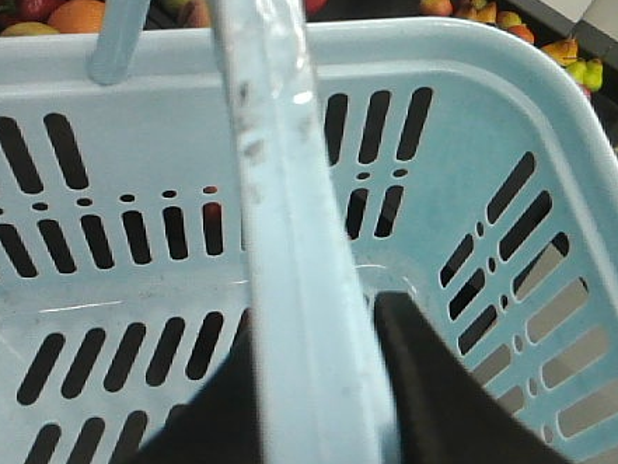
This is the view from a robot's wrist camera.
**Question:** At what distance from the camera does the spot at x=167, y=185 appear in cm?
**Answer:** 33.3

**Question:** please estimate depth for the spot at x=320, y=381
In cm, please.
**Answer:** 9.0

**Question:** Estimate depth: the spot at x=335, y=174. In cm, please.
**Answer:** 28.4

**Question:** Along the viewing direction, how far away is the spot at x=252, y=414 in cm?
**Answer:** 8.2

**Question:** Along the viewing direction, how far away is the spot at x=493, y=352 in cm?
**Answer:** 28.4

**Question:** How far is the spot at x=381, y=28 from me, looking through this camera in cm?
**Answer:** 23.9

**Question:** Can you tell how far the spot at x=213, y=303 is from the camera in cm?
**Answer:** 33.6

